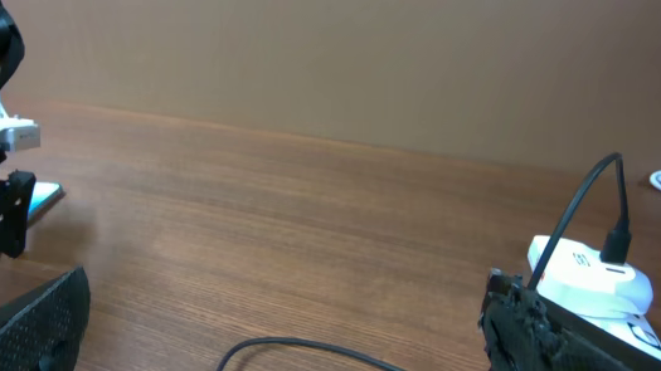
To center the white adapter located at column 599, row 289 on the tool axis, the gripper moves 221 mm right and 142 mm down.
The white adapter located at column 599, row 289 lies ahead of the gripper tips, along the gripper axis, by 148 mm.
